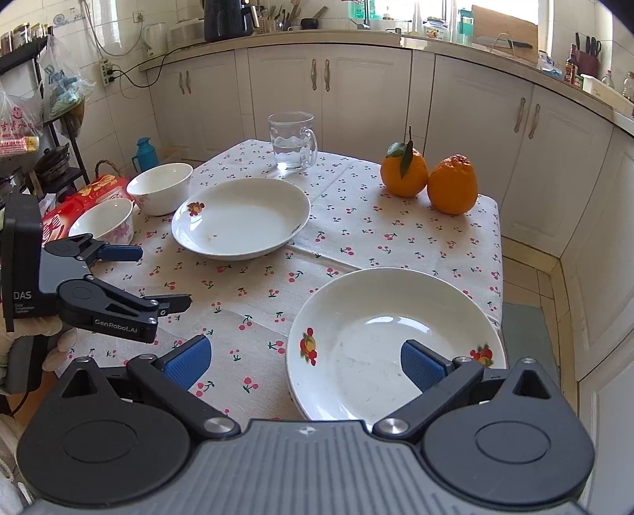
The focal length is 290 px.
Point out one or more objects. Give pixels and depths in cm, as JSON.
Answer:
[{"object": "red package", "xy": [91, 194], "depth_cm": 56.3}, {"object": "single matching plate", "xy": [241, 218], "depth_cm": 40.6}]

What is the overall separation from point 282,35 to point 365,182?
965 millimetres

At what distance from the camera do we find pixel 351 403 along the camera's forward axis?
21.5 centimetres

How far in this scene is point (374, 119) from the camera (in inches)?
41.96

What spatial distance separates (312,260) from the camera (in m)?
0.343

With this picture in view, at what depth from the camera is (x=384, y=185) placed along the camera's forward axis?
1.469ft

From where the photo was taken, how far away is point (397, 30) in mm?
1021

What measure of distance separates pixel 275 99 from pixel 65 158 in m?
1.105

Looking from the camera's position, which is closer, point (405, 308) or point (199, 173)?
point (405, 308)

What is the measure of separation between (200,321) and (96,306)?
12.1cm

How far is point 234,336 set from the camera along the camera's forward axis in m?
0.269

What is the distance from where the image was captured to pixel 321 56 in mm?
968

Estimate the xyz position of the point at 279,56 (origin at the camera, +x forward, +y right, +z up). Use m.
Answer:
(1.034, -0.121, 0.939)

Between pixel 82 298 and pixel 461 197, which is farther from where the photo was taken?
pixel 461 197

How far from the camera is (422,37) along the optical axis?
28.30 inches

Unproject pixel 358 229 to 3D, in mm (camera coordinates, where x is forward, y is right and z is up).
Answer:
(381, 68, 55)

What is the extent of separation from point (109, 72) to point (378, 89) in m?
1.484

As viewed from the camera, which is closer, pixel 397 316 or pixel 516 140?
pixel 397 316
